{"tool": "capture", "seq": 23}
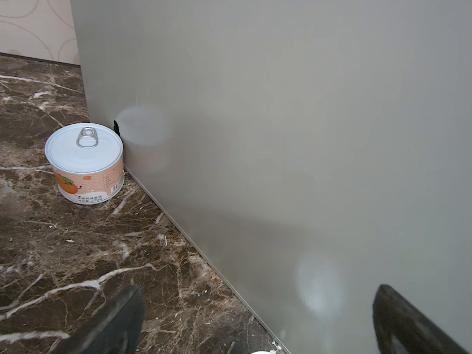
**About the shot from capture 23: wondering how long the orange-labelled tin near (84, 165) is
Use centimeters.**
approx. 9.5cm

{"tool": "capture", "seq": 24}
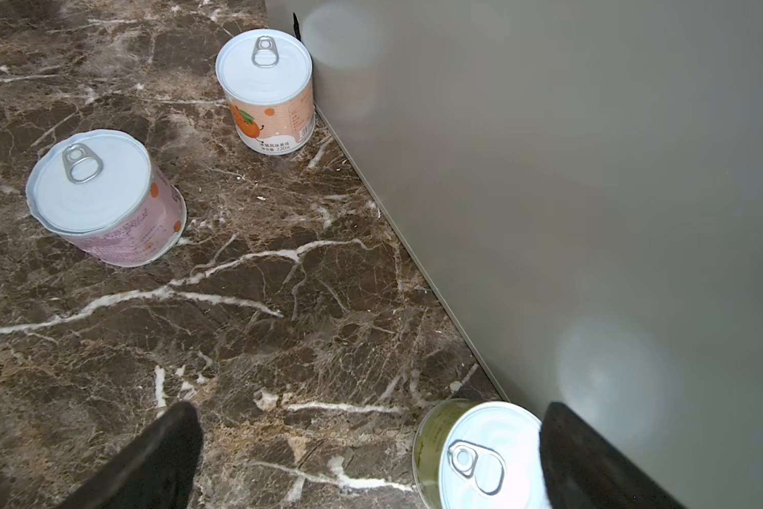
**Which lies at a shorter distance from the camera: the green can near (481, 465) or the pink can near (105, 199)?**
the green can

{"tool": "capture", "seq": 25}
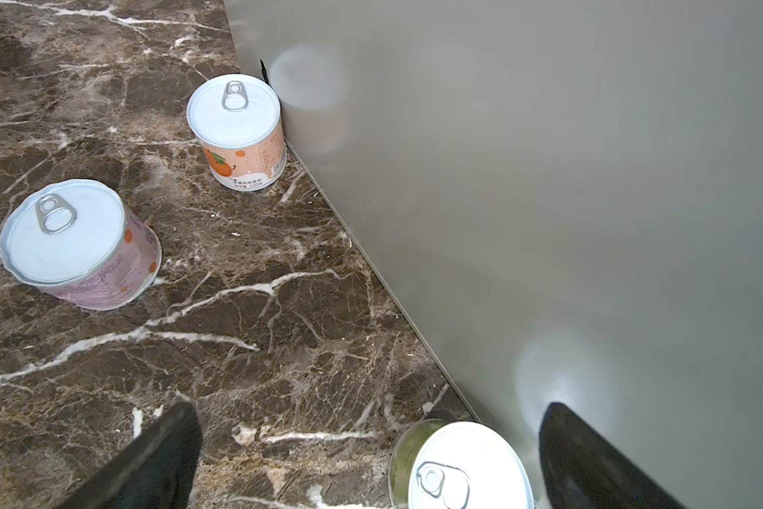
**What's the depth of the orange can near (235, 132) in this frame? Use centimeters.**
approx. 28.3cm

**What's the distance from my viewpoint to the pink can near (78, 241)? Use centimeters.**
approx. 23.3cm

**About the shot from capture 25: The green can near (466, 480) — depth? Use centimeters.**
approx. 20.1cm

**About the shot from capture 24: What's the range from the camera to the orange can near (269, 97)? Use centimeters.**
approx. 26.6cm

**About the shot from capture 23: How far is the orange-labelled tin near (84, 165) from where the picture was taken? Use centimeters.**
approx. 26.3cm

